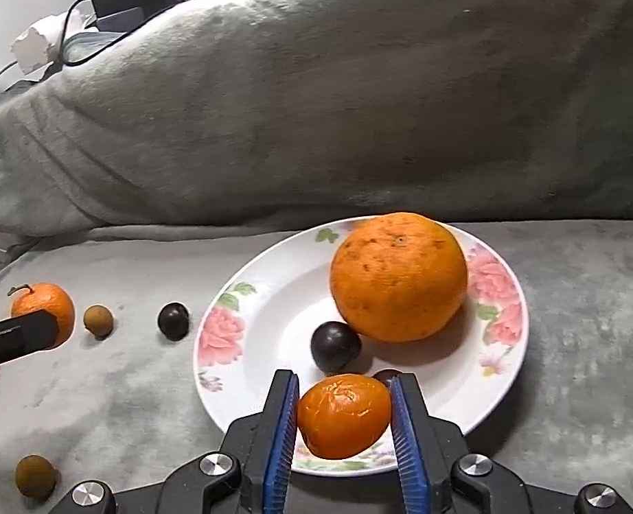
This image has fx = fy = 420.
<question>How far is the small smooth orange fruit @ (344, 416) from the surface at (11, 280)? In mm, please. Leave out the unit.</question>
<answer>514</answer>
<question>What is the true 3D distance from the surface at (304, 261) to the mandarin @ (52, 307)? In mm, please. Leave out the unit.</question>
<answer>161</answer>
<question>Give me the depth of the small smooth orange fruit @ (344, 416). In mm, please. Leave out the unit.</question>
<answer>106</answer>
